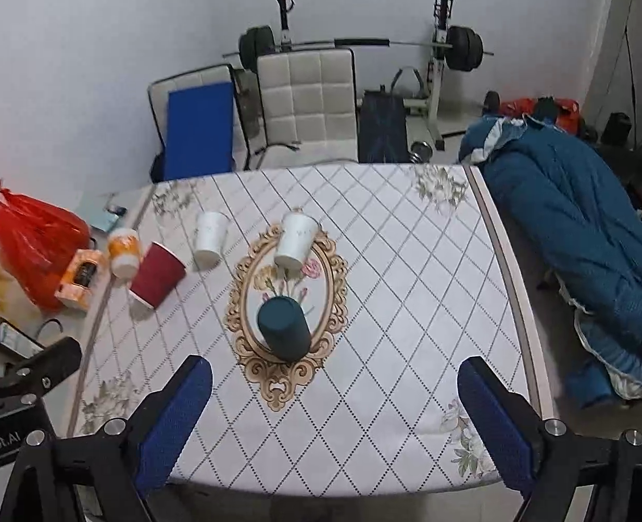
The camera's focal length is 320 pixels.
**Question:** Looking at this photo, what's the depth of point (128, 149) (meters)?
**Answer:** About 1.056 meters.

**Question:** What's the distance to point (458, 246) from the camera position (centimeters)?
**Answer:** Roughly 52.5 centimeters from the viewpoint.

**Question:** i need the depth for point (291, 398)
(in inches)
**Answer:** 15.8 inches from the camera.

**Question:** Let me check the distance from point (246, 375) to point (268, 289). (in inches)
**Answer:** Approximately 5.6 inches.

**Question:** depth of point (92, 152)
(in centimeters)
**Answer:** That's 84.6 centimeters.

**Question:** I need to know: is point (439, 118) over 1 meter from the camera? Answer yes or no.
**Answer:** yes

